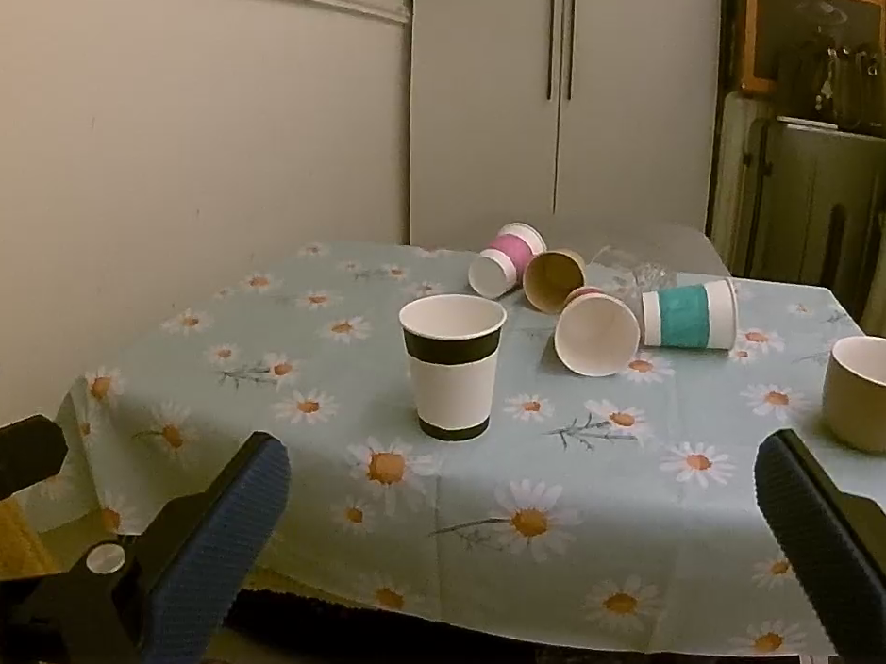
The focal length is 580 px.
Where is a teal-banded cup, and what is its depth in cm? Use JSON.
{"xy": [695, 314], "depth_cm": 53.8}
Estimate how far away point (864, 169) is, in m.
1.179
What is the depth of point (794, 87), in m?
1.272
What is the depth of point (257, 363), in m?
0.502
